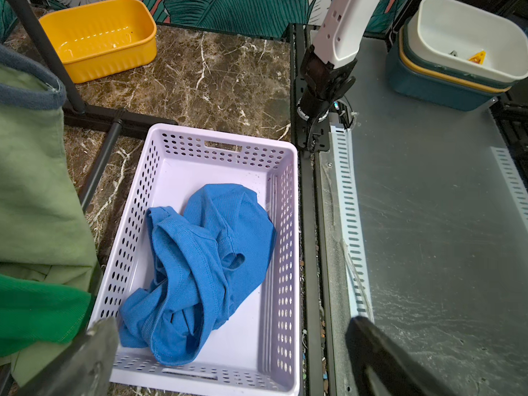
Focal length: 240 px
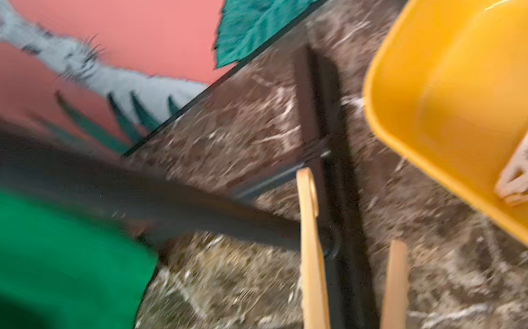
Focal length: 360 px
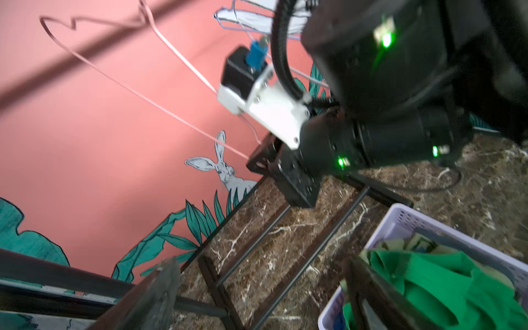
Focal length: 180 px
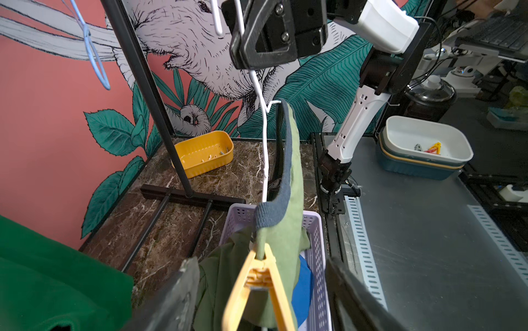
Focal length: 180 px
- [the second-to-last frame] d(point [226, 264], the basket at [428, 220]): 58.1 centimetres
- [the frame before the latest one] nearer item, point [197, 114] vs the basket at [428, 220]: The basket at [428, 220]
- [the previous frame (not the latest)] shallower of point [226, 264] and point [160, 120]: Point [160, 120]
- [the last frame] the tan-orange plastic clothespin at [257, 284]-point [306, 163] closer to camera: The tan-orange plastic clothespin at [257, 284]
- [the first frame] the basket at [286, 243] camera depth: 39.1 centimetres
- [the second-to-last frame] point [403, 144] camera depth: 12.1 centimetres
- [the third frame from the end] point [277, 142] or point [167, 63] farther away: Point [167, 63]
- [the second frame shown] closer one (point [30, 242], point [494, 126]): Point [494, 126]
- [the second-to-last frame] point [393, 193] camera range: 53.5 centimetres
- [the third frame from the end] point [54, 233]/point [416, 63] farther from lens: Point [54, 233]
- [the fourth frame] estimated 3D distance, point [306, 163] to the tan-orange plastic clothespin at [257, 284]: 69.4 centimetres
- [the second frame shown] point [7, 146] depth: 14.1 centimetres
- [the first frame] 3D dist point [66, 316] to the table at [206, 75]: 52.7 centimetres
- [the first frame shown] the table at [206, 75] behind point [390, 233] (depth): 7.5 centimetres
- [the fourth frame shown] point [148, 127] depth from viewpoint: 83.0 centimetres
